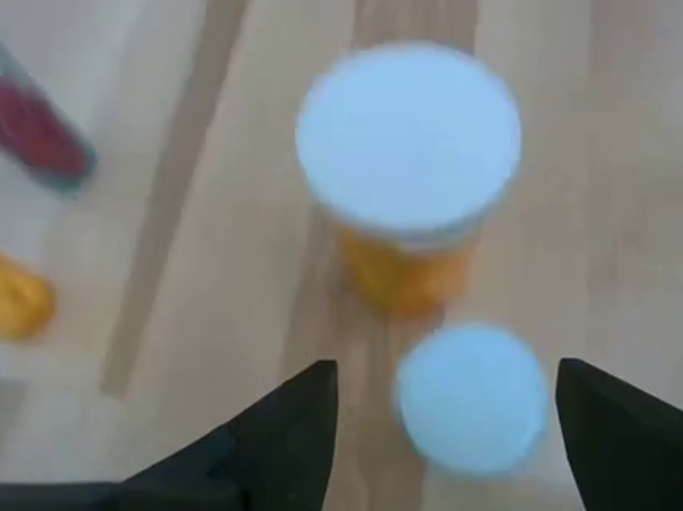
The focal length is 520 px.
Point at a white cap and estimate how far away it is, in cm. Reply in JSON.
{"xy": [409, 124], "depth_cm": 10.2}
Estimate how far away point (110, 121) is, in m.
0.184
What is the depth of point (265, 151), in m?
0.180
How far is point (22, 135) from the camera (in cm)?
14.9
